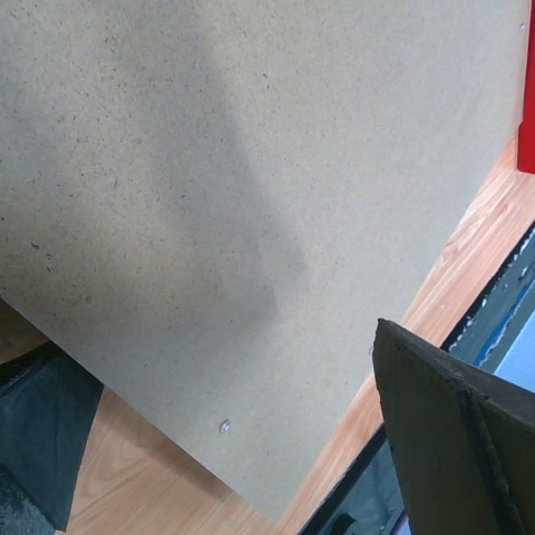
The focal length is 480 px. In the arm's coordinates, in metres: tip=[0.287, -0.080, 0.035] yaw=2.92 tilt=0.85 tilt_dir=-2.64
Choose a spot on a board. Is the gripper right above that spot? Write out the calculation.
Board: pixel (193, 169)
Where the gripper would land: (225, 321)
Offset right in the picture ≈ -0.015 m
Offset up in the picture ≈ 0.050 m
Picture right, in the arm's axes = (cos(yaw), sin(yaw)) = (cos(2.92), sin(2.92)) = (-0.976, 0.220)
Picture up, in the arm's axes = (-sin(yaw), cos(yaw)) = (-0.220, -0.976)
Move = offset right × picture right + offset up × picture up = -0.015 × (-0.976, 0.220) + 0.050 × (-0.220, -0.976) = (0.004, -0.052) m
Goal = tip + move = (0.287, -0.080) + (0.004, -0.052) = (0.291, -0.132) m
Distance to move = √(0.004² + (-0.052)²) = 0.052 m
Lined up (within 0.02 m)? 0.052 ≥ 0.02, so no
